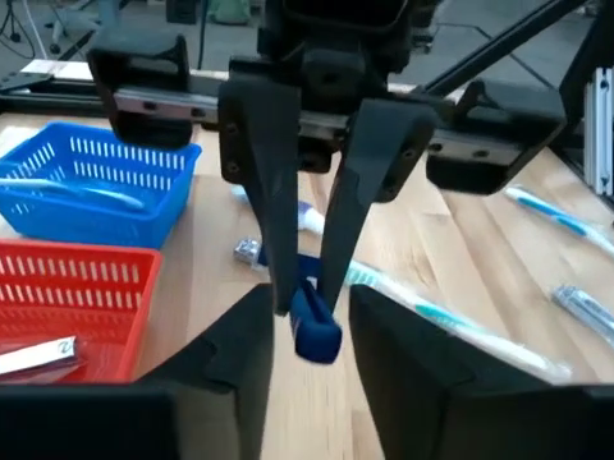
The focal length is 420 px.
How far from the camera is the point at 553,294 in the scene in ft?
1.19

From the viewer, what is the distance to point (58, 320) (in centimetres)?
27.6

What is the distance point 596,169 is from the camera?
517 millimetres

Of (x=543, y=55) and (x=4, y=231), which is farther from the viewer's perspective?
(x=543, y=55)

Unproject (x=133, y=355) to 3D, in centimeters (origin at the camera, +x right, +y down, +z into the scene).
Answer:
(-9.5, 6.9, 21.9)

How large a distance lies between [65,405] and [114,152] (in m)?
0.40

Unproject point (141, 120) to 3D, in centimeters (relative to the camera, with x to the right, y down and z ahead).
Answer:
(-7.8, -5.1, 18.9)

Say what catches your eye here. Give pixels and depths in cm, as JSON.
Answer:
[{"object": "blue basket", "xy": [82, 173], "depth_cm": 39.8}, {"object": "red basket", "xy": [4, 276], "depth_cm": 26.5}]

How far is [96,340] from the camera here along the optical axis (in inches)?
10.59

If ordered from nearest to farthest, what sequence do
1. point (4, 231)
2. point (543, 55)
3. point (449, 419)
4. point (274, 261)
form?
point (449, 419) → point (274, 261) → point (4, 231) → point (543, 55)

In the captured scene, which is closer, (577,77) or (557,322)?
(557,322)

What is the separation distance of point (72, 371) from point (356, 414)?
0.597 feet

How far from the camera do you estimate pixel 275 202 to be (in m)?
0.14

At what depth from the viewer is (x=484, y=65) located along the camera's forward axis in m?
0.51

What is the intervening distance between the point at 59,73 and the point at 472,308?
601mm

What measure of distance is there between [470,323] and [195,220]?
0.25 meters

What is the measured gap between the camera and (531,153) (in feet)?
0.58

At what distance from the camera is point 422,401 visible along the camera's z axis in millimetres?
66
